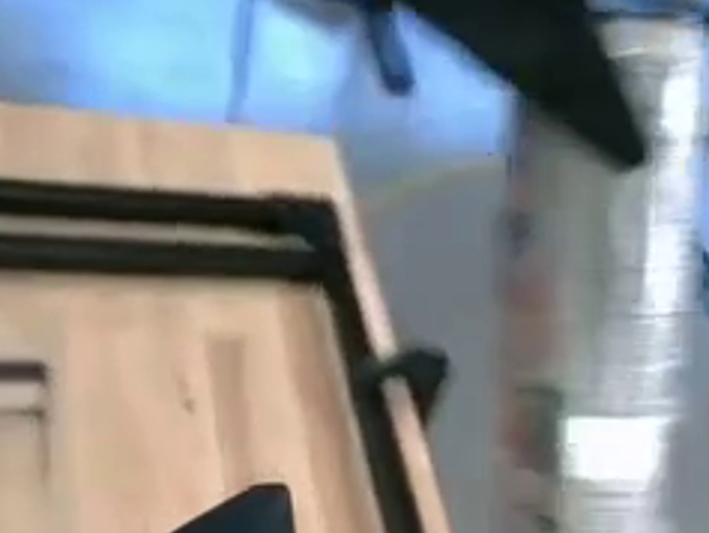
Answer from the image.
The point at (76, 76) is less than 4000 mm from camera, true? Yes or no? Yes.
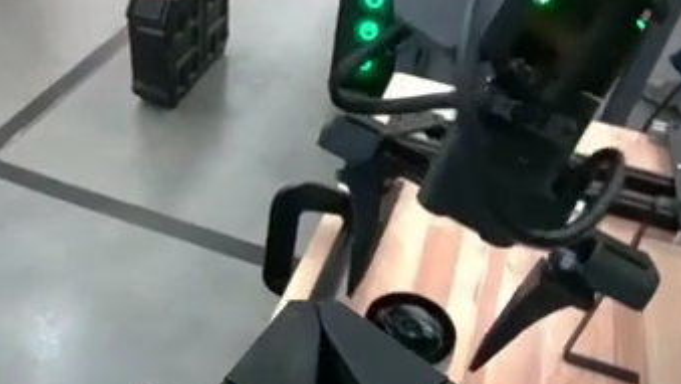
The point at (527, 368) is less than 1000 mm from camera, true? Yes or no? Yes.
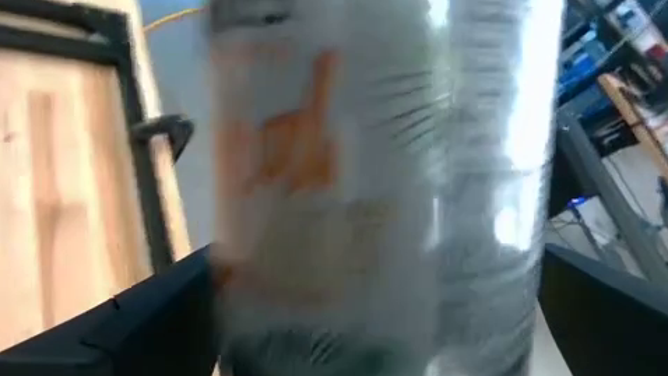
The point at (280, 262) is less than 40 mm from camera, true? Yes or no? No.
